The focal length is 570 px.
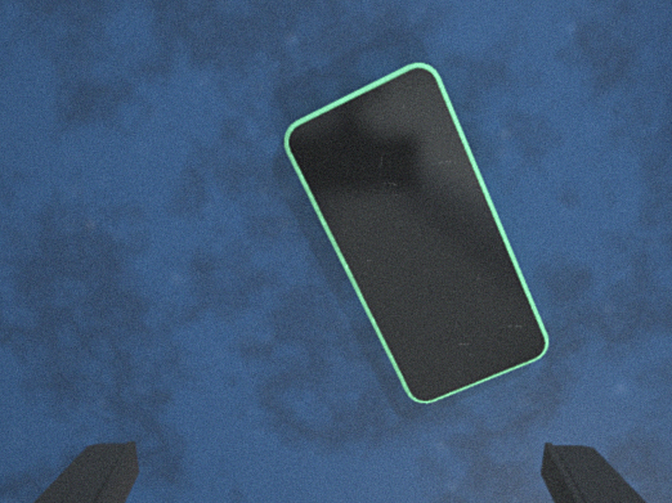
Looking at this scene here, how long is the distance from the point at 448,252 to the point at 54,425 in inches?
9.05

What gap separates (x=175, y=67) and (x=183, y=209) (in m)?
0.065

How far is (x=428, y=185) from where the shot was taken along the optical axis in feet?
0.860

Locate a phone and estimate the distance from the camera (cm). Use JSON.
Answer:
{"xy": [417, 233], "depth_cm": 26.8}

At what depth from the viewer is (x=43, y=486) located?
1.057ft

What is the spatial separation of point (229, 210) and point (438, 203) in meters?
0.099

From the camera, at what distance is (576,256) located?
27.8 cm

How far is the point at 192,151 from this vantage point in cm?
26.8

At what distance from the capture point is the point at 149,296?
289 millimetres

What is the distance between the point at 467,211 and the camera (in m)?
0.265

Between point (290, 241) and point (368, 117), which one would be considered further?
point (290, 241)

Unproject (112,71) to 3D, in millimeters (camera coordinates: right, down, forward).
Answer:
(-101, -82, 259)

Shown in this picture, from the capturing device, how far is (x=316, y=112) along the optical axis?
10.06 inches

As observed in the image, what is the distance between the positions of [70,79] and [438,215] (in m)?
0.180

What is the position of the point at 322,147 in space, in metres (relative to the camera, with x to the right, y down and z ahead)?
(-0.006, -0.047, 0.258)

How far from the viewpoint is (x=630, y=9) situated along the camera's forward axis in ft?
0.812
